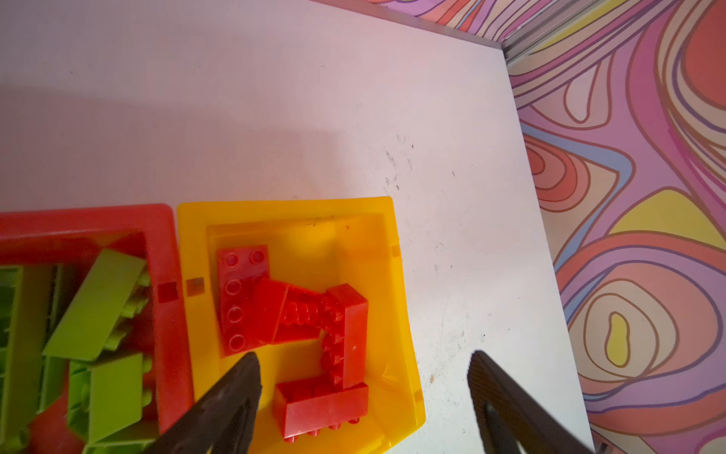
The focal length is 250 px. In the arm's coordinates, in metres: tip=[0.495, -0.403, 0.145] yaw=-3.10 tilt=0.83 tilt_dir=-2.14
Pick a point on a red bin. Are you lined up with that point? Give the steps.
Red bin: pixel (78, 220)
Going straight down, the gripper lands at: (290, 328)
Offset right in the image ≈ -0.094 m
Offset up in the image ≈ 0.052 m
Image right, in the arm's axes = (cos(yaw), sin(yaw)) = (cos(-3.10), sin(-3.10)) = (-0.999, -0.042)
Image up, in the arm's axes = (-sin(yaw), cos(yaw)) = (0.042, -0.999)
Move = offset right · image right + offset up · image up = -0.094 · (-0.999, -0.042) + 0.052 · (0.042, -0.999) = (0.096, -0.048) m
New position = tip + move = (0.495, -0.403) + (0.096, -0.048) = (0.591, -0.451) m
Distance to move = √(0.096² + (-0.048)²) = 0.107 m
Lined up (within 0.02 m)? 0.107 ≥ 0.02, so no
